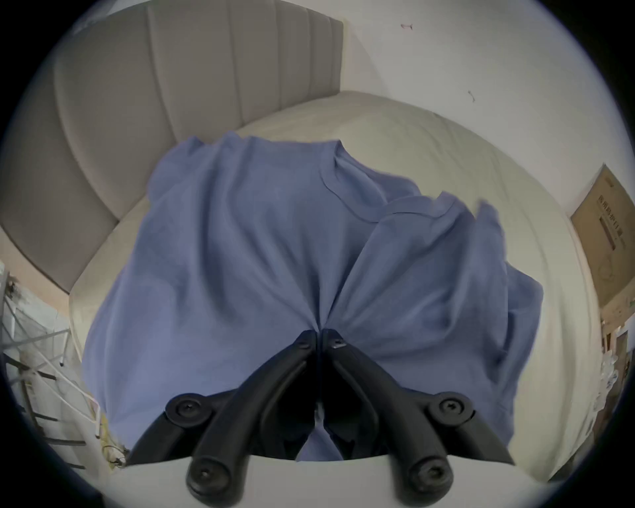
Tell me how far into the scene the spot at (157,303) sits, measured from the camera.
About 11.5 centimeters from the camera.
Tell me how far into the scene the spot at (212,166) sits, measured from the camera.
About 19.9 centimeters from the camera.
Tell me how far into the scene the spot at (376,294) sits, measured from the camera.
About 12.9 centimeters from the camera.
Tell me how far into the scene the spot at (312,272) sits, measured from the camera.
About 14.0 centimeters from the camera.
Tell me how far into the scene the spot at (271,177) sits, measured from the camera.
About 20.4 centimeters from the camera.
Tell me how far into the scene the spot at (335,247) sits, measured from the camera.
About 15.0 centimeters from the camera.
